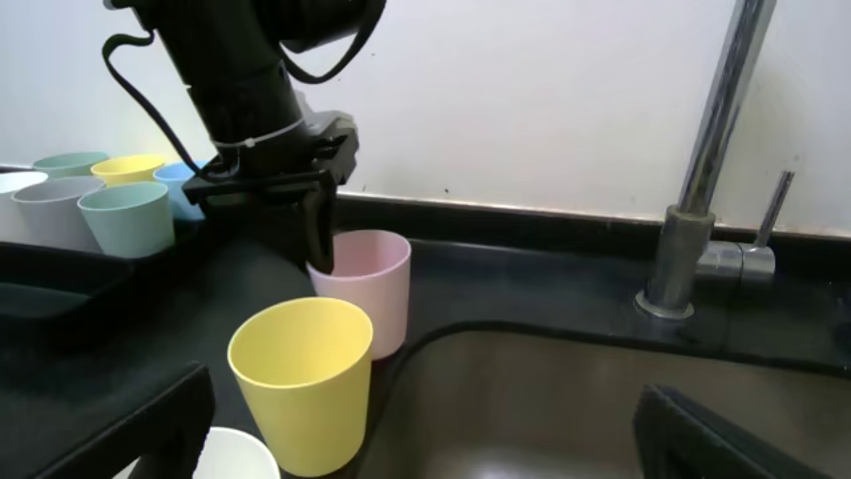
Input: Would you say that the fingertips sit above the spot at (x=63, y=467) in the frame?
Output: yes
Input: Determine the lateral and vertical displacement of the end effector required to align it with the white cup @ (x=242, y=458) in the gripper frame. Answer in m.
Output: 0.108m left; 0.154m down
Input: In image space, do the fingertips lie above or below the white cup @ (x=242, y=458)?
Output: above
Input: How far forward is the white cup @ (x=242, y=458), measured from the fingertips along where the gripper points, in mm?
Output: 92mm
